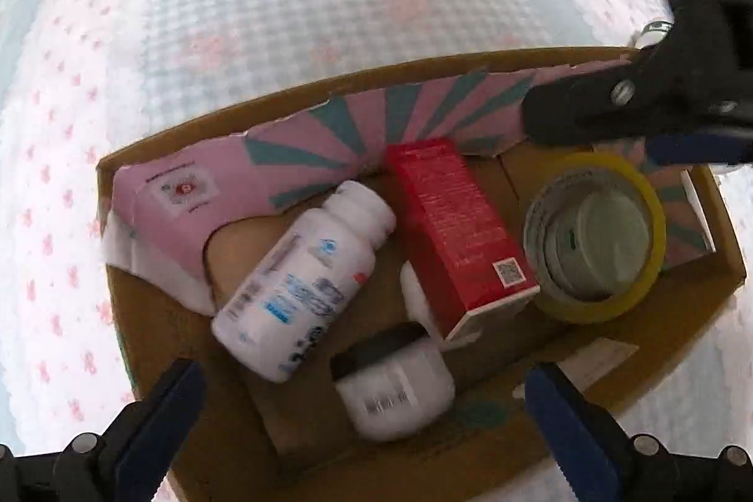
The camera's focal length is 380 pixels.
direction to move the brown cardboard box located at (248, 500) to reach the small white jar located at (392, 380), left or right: right
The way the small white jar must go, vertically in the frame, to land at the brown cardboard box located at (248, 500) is down.
